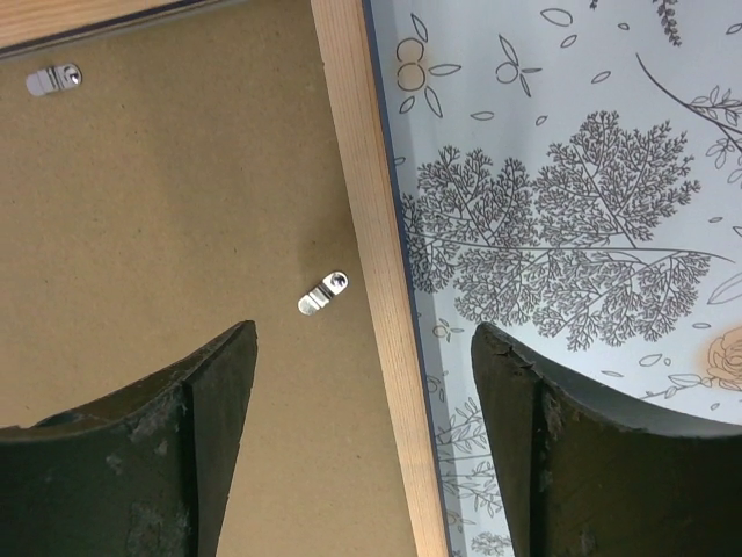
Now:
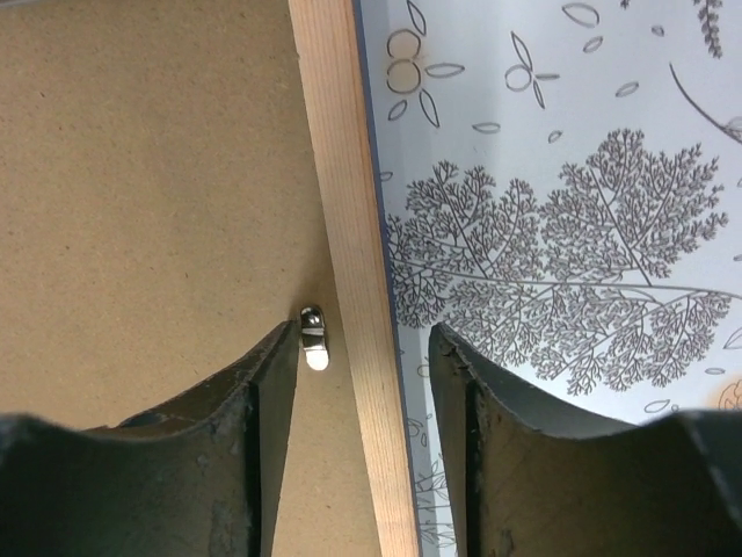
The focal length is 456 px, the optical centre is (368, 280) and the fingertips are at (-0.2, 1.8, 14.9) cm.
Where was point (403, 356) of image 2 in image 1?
[420, 318]
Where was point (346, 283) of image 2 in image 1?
[367, 251]
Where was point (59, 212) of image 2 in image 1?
[133, 201]
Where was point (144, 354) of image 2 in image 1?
[200, 320]
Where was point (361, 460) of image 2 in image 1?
[385, 409]
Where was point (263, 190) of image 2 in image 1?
[297, 175]
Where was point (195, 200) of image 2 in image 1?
[242, 186]
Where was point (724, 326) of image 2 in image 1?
[706, 283]
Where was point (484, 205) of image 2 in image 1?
[483, 182]
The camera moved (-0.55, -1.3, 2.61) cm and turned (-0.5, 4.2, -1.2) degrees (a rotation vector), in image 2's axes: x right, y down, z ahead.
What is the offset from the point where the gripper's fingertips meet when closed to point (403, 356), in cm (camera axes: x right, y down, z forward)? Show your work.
Same point in image 1: (420, 318)
Lens distortion: small
Without the rotation = (420, 318) rotated by (0.5, -4.2, 1.2) degrees = (386, 315)
Parallax in y = 315 - 356 = -41 px
Pixels from centre = 315 - 280 = 35 px
Depth = (focal length * move down - pixels from centre * move ahead) / parallax = (456 * (-1.3) - 35 * 2.61) / (-41) = (-592.8 - 91.35) / (-41) = -684.15 / (-41) = 16.7 cm
Right of the camera = (x - centre x) * depth / focal length = (403 - 368) * 16.7 / 456 = 1.3 cm
Down from the camera = (y - centre y) * depth / focal length = (356 - 280) * 16.7 / 456 = 2.8 cm
Offset = (right, down, depth) - fingertips = (1.3, 2.8, 16.7) - (-0.2, 1.8, 14.9) = (1.5, 1.0, 1.8) cm
Between the fingers? no
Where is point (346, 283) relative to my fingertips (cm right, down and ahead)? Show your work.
Same point in image 1: (367, 251)
Lens distortion: small
Without the rotation = (367, 251) rotated by (0.5, -4.2, 1.2) degrees = (334, 247)
Parallax in y = 247 - 283 = -36 px
Pixels from centre = 247 - 280 = -33 px
Depth = (focal length * move down - pixels from centre * move ahead) / parallax = (456 * (-1.3) - (-33) * 2.61) / (-36) = (-592.8 - (-86.13)) / (-36) = -506.67 / (-36) = 14.1 cm
Right of the camera = (x - centre x) * depth / focal length = (346 - 368) * 14.1 / 456 = -0.7 cm
Down from the camera = (y - centre y) * depth / focal length = (283 - 280) * 14.1 / 456 = 0.1 cm
Offset = (right, down, depth) - fingertips = (-0.7, 0.1, 14.1) - (-0.2, 1.8, 14.9) = (-0.5, -1.7, -0.8) cm
Between the fingers? maybe
